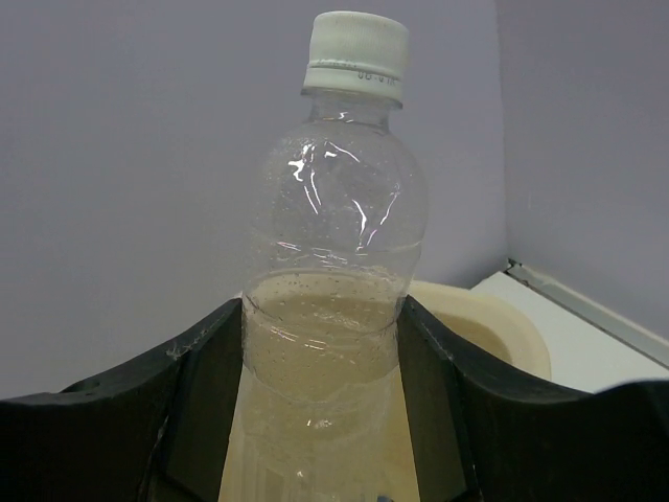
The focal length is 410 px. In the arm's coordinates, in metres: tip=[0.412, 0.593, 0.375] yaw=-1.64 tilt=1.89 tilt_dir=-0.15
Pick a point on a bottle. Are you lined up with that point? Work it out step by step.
Bottle: pixel (337, 208)
Where the gripper would land if it went straight down: (322, 307)
Gap right in the image ~ 0.014 m
Gap up in the image ~ 0.002 m
Image right, in the arm's axes = (cos(yaw), sin(yaw)) = (cos(-1.64), sin(-1.64)) = (-0.069, -0.998)
Image up, in the arm's axes = (-sin(yaw), cos(yaw)) = (0.998, -0.069)
Move = gap right * image right + gap up * image up = 0.014 * (-0.069, -0.998) + 0.002 * (0.998, -0.069) = (0.001, -0.014) m
Target = tip + move = (0.412, 0.593) + (0.001, -0.014) = (0.413, 0.579) m
Length of the move = sqrt(0.001**2 + (-0.014)**2) = 0.014 m
Lined up (within 0.02 m)? 0.014 < 0.02, so yes
